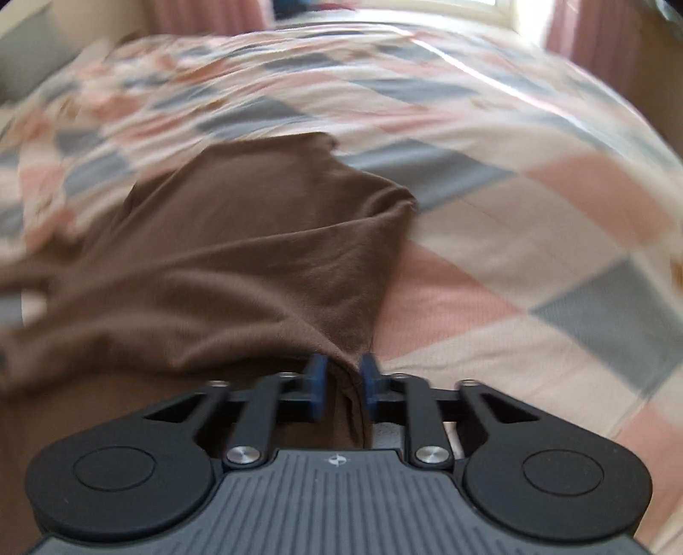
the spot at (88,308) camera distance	22.9 cm
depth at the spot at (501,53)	61.3 cm
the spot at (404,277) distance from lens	23.3 cm
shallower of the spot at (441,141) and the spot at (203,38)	The spot at (441,141)
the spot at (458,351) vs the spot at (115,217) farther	The spot at (115,217)
